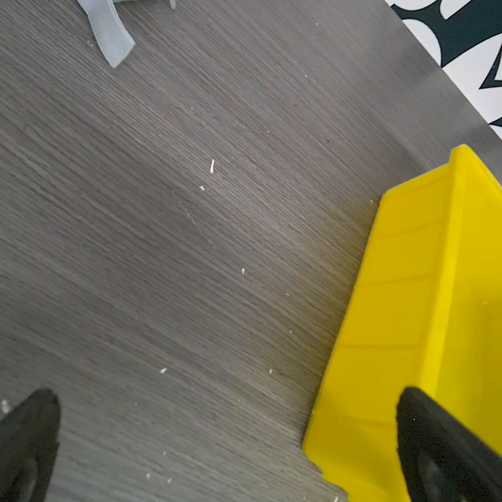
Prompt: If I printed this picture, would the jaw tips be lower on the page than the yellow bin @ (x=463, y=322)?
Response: yes

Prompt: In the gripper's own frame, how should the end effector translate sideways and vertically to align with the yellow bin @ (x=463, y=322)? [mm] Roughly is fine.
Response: right by 228 millimetres, down by 139 millimetres

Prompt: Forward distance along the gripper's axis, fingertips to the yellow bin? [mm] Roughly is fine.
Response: about 181 millimetres

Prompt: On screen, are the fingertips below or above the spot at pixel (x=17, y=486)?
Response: above

